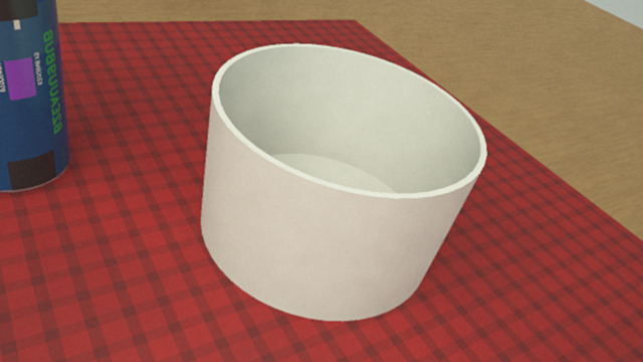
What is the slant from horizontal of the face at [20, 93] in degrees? 90
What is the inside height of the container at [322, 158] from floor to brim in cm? 7.3
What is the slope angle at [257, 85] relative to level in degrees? 89
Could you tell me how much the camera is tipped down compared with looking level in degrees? 37
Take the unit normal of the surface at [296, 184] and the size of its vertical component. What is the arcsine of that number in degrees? 1
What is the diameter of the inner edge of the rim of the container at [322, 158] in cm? 12.5
